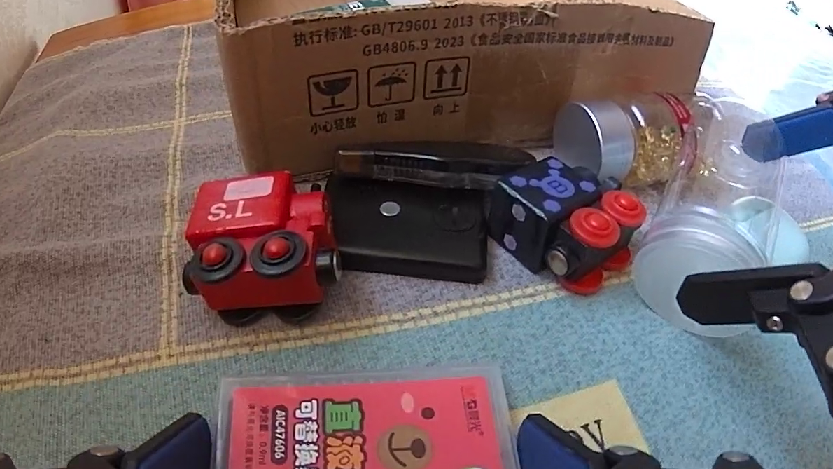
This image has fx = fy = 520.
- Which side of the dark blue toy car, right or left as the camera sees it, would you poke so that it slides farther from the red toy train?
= left
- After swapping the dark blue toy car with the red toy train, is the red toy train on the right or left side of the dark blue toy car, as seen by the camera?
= right
